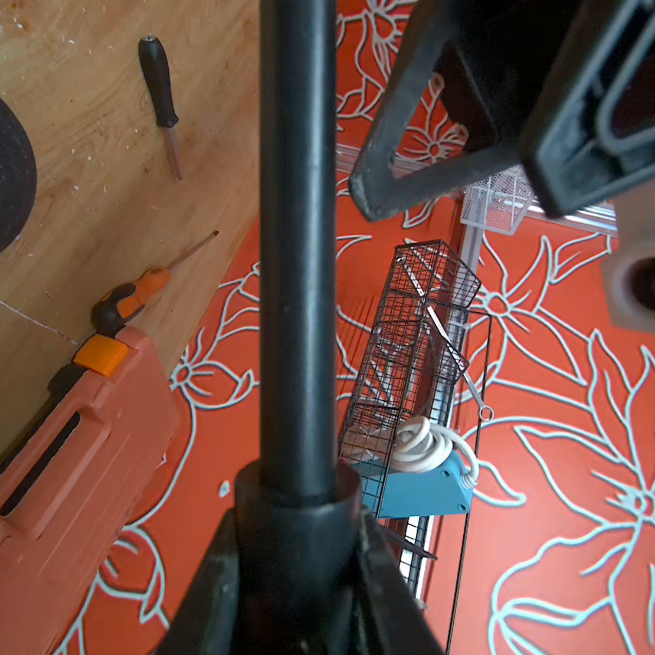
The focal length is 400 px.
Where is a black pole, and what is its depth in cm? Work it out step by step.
Position in the image: (288, 361)
Opposite edges: (261, 230), (335, 230)
Size in pixels = 335 - 261 = 74 px
Actual size ~ 1.5 cm
Distance = focal length * actual size / size in pixels = 400 * 1.5 / 74 = 8.1 cm
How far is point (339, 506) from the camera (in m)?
0.076
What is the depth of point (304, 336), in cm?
7.8
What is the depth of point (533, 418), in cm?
56.8
